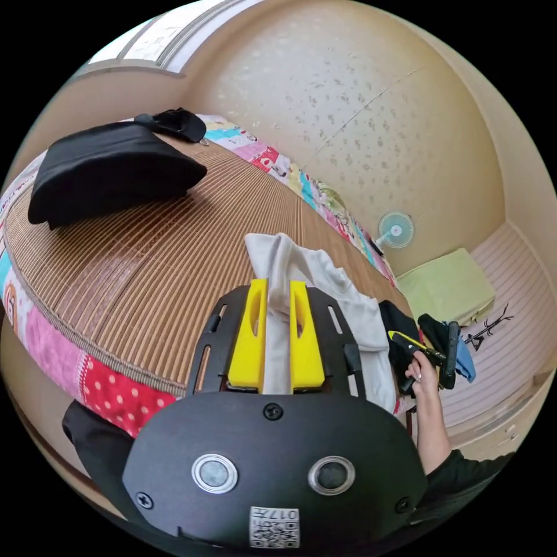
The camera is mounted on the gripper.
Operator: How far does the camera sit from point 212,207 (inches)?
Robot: 12.5 in
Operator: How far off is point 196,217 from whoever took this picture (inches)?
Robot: 10.8 in
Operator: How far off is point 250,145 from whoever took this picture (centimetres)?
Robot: 82.9 cm
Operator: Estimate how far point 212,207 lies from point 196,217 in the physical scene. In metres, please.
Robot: 0.058 m
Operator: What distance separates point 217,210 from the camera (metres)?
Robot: 0.320 m
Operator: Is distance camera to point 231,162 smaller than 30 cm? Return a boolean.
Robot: false
